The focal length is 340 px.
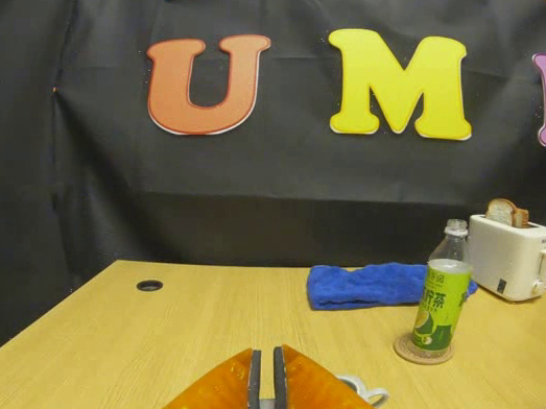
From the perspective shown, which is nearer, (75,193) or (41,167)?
(41,167)

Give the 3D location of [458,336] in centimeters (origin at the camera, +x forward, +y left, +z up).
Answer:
(40.9, -28.5, -22.5)

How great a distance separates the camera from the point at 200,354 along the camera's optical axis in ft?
1.237

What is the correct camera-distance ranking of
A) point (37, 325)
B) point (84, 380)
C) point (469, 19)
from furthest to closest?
point (469, 19) → point (37, 325) → point (84, 380)

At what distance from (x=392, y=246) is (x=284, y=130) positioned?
1.239ft

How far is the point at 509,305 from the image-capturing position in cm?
48.3

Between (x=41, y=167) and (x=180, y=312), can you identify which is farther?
(x=41, y=167)

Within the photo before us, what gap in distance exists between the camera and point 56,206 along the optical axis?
28.53 inches

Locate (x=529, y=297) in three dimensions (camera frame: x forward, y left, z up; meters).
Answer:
(0.472, -0.499, -0.199)

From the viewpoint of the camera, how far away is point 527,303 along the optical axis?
478 mm

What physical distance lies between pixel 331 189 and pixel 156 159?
0.406 metres

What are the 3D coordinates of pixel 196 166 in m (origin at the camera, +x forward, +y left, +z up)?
(0.722, 0.170, 0.097)

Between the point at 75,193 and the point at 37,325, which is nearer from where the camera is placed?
the point at 37,325

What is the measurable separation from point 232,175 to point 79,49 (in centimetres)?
60.8

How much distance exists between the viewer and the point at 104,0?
70.9 cm

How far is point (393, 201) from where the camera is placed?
0.684 m

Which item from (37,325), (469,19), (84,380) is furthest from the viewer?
(469,19)

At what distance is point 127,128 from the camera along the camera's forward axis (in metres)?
0.729

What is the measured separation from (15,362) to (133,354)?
0.166m

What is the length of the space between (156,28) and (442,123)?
2.527 feet

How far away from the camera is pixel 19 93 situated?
591 millimetres

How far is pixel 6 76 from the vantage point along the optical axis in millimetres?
543

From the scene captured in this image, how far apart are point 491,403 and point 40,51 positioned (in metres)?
1.180
